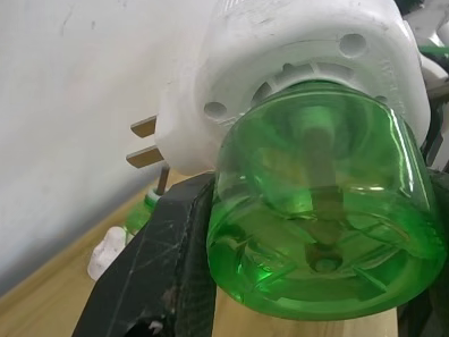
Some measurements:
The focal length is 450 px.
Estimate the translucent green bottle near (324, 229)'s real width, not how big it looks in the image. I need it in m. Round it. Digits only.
0.04
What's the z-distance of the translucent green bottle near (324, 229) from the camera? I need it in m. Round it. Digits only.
0.08
